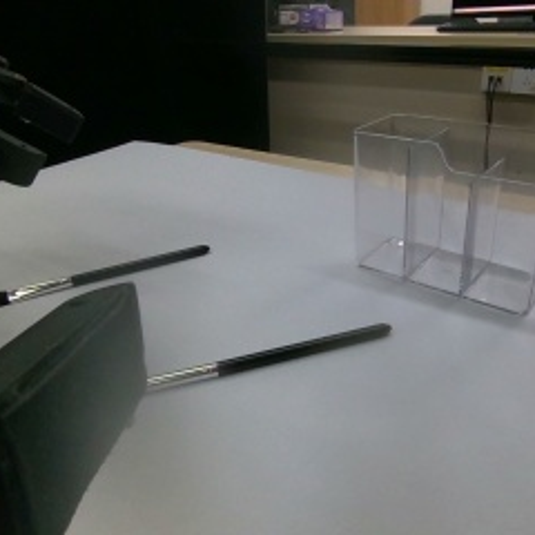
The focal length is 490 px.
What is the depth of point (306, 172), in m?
0.553
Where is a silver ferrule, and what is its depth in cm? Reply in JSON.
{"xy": [179, 377], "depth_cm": 25.6}
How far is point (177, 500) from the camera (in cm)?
19.7
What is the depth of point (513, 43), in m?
1.032
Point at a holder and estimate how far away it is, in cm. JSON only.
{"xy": [460, 183], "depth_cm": 28.5}
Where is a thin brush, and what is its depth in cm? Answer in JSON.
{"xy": [1, 297], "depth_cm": 33.1}
